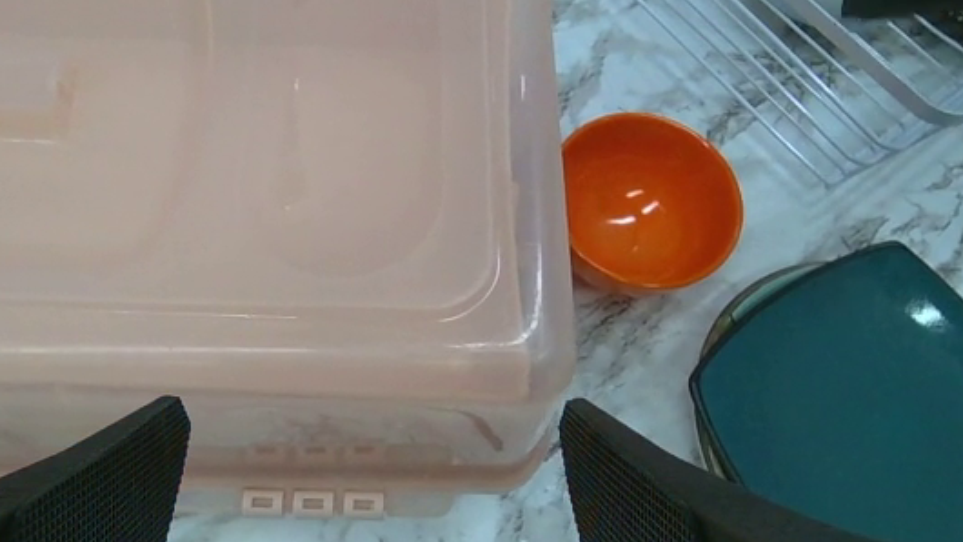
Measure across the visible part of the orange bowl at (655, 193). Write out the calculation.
True span: about 10.3 cm
Edges: (647, 115), (661, 289)
Apparent span = sqrt((661 - 647)^2 + (289 - 115)^2) = 175 px
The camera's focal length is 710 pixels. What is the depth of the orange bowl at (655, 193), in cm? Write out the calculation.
Depth = focal length * true span / apparent span = 710 * 10.3 / 175 = 41.8 cm
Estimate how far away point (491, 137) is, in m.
0.229
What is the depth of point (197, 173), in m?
0.219
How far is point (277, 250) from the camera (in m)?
0.211
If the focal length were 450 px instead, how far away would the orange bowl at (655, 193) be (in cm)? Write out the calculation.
Depth = focal length * true span / apparent span = 450 * 10.3 / 175 = 26.5 cm
